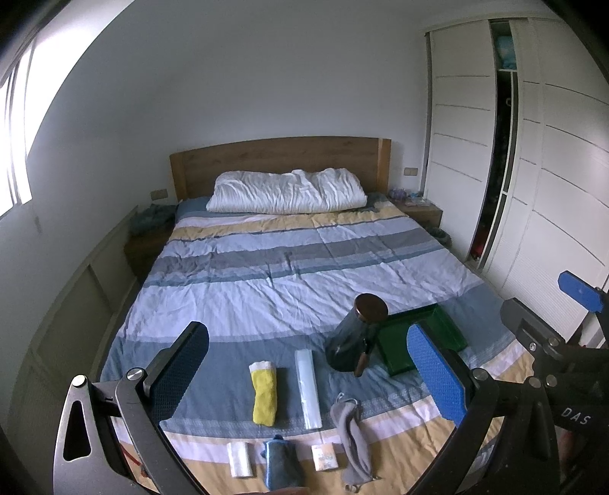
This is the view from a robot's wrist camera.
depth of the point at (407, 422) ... 0.48 meters
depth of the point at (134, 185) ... 1.57 meters
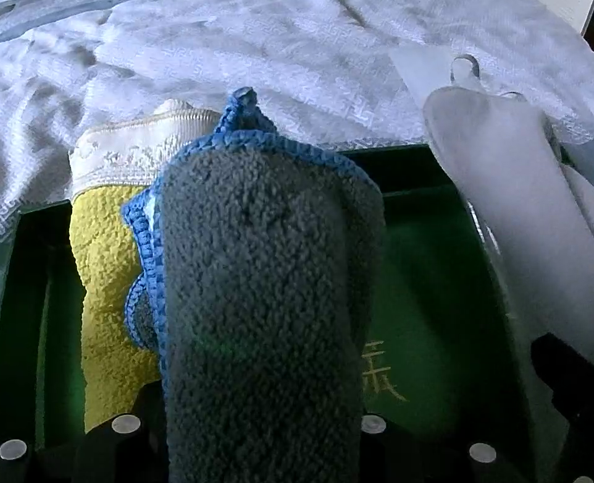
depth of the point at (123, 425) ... 0.07 meters
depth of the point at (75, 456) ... 0.06 meters
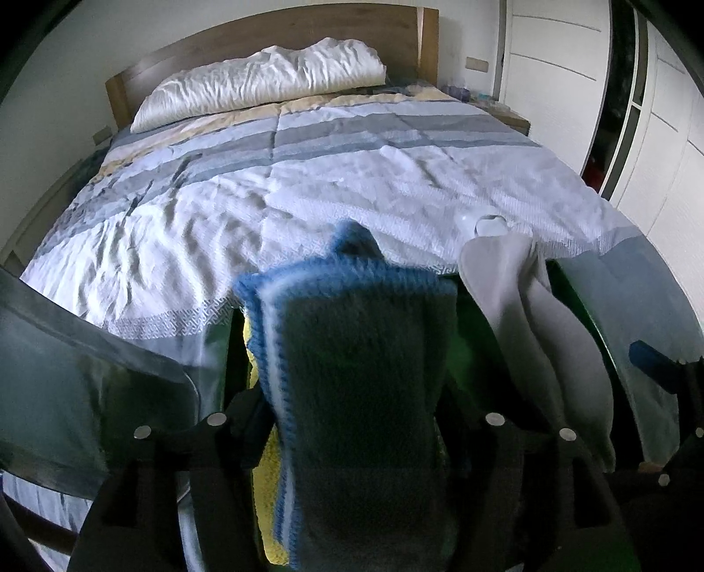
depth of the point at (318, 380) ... 0.07 meters
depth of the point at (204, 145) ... 0.60 meters
